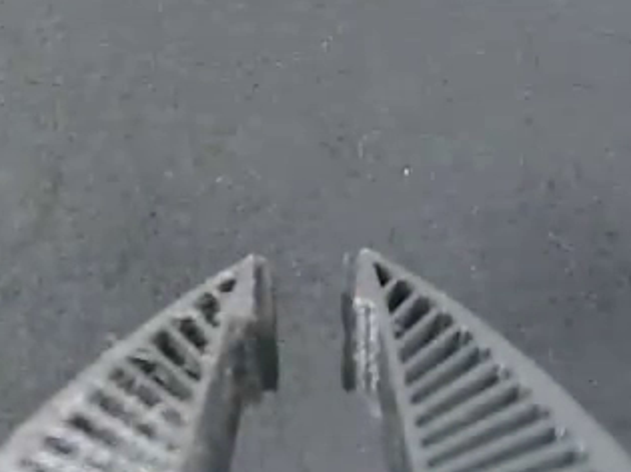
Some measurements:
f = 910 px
Find the distance between the point at (29,163) and the camera. In millimetres, please. Just the number.

247

In terms of distance from the camera, does the point at (195,49) exceed the point at (123,365)? Write 1 for yes and 0 for no.

1

Checking: how far is the point at (29,163) from the point at (469,425) in millimetres? Just the number.

179

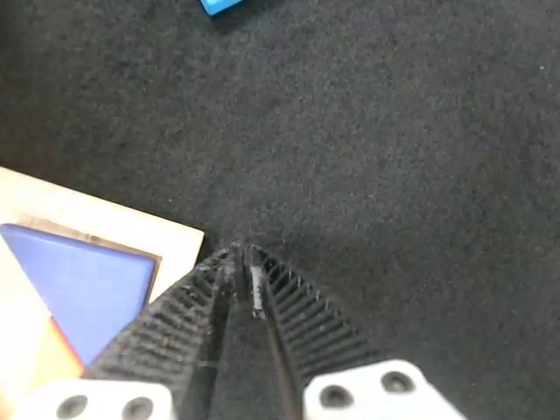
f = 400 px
Find the distance between the point at (239,184) and the camera. In millimetres, please. Just the number.

137

In terms of distance from the camera, does the point at (107,270) exceed the point at (451,200)? Write 1 for yes and 0 for no.

0

Checking: how far is the point at (107,270) from the point at (549,167) in millimetres? Just the number.

159

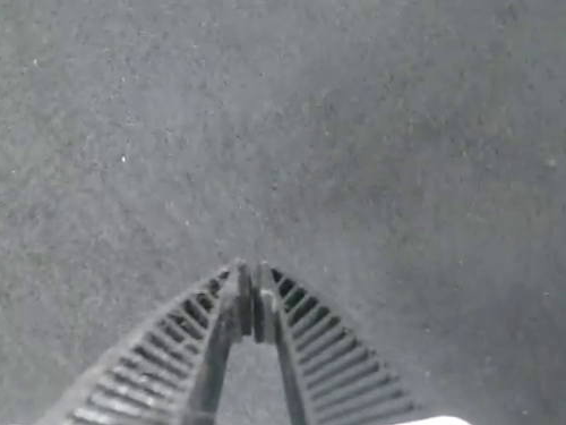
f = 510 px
Find the distance between the point at (375,206) and the camera. In millimetres, please. Just the number.

164

Checking: how far is the point at (237,213) from the point at (349,261) in millimetres? Just the number.

40

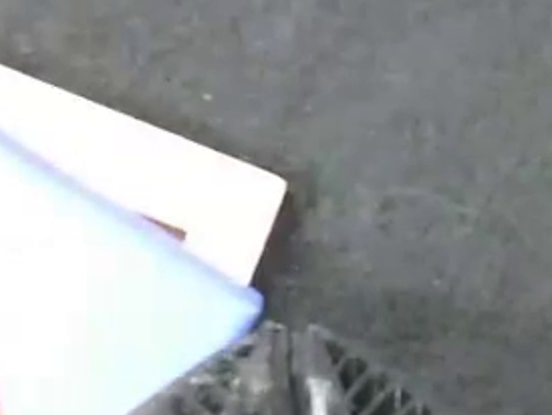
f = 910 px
Find the distance between the point at (381,119) and the camera. In millimetres, please. Just the number.

130

Checking: how far is the point at (538,196) from the point at (411,369) in millimetres? Just the number.

32

